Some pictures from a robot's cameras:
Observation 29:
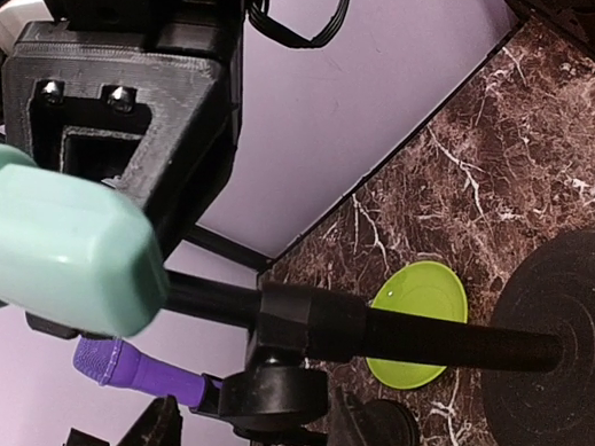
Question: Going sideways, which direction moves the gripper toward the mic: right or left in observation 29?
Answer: Left

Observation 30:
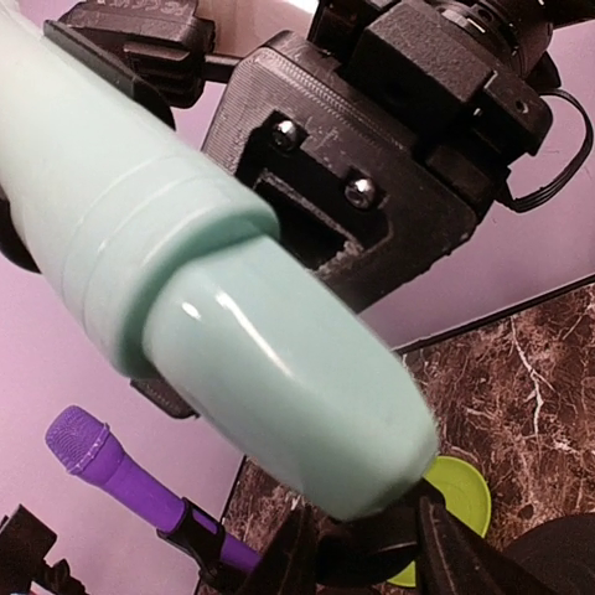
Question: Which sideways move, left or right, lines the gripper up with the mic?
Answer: Left

